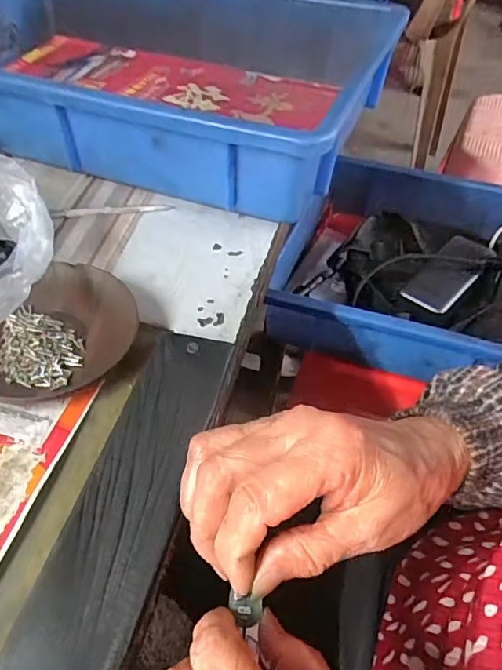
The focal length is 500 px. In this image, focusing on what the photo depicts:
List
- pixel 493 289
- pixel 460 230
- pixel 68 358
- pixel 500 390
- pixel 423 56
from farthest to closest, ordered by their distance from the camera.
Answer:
pixel 423 56 > pixel 460 230 > pixel 493 289 > pixel 68 358 > pixel 500 390

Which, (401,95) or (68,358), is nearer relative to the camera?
(68,358)

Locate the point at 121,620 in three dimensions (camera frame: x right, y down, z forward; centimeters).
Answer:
(-5.6, 12.4, 19.4)

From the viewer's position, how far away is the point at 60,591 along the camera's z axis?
0.20 m

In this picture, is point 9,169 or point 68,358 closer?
point 68,358

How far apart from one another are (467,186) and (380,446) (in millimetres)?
563

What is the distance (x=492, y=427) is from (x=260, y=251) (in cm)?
21.8

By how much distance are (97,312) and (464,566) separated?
0.935ft

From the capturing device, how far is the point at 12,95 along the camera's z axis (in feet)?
1.39

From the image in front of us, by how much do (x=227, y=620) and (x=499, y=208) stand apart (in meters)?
0.64

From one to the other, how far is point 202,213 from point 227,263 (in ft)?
0.22

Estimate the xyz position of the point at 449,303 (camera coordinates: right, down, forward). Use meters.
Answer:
(0.206, -0.027, 0.550)

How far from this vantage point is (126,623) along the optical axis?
19.3 cm

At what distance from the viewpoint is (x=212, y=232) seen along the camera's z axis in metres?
0.42

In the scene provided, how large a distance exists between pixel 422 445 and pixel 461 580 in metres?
0.13

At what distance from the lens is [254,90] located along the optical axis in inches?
23.52

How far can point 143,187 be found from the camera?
454mm

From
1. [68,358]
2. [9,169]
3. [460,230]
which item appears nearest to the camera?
[68,358]

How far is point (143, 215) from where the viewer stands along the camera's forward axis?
42.9 centimetres

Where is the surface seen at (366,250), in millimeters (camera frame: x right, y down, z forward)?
(136, -94, 633)

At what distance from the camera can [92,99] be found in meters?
0.40

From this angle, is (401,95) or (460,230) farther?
(401,95)

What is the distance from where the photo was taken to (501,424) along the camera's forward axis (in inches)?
9.93
